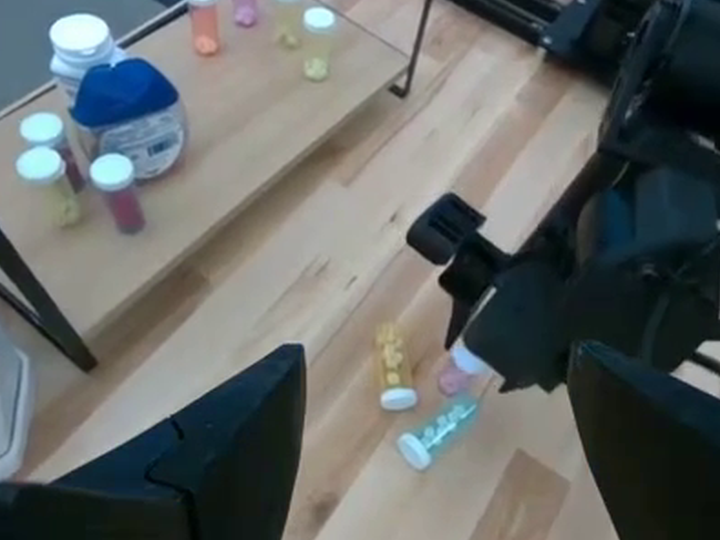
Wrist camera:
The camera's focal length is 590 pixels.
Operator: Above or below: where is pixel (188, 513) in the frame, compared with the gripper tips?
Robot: Pixel (188, 513) appears below the gripper tips in the frame.
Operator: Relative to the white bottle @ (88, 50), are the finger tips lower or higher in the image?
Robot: In the image, the finger tips appear lower than the white bottle @ (88, 50).
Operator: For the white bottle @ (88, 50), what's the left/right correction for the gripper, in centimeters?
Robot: I'd say 22.0 centimeters left.
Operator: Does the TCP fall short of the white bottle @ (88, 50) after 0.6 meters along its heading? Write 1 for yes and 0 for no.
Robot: 0
